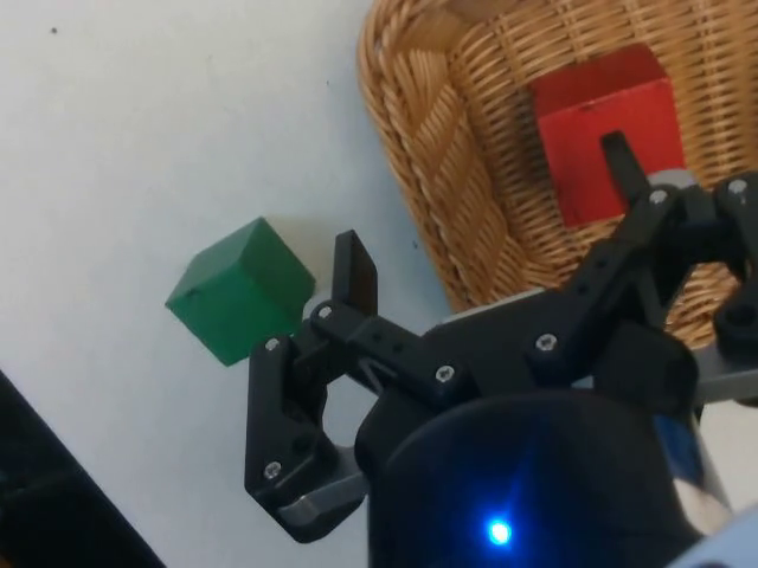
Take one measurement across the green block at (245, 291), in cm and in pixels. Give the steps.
Actual size ≈ 6.8 cm
Edges: (196, 335), (292, 251)
Size in pixels = sqrt((292 - 196)^2 + (335 - 251)^2) = 128 px
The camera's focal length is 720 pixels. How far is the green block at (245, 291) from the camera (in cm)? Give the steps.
Depth = focal length * actual size / size in pixels = 720 * 6.8 / 128 = 38.2 cm
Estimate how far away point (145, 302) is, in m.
0.425
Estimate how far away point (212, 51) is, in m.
0.338
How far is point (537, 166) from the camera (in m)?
0.338
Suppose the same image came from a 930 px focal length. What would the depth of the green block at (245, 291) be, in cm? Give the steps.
Depth = focal length * actual size / size in pixels = 930 * 6.8 / 128 = 49.4 cm
